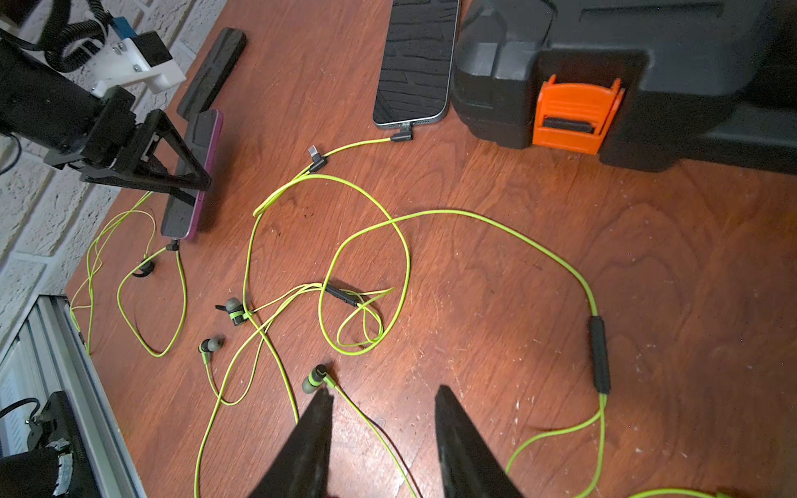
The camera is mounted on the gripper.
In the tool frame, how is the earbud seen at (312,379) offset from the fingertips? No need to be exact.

Move the gripper 0.05 metres left, 0.09 metres down and 0.08 metres forward.

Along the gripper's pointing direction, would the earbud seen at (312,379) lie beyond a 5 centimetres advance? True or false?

True

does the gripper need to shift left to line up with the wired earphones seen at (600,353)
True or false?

False

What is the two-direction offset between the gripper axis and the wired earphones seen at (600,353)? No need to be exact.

It's 0.11 metres right and 0.03 metres down.

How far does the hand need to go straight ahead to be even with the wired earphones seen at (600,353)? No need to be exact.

Something like 0.05 metres.

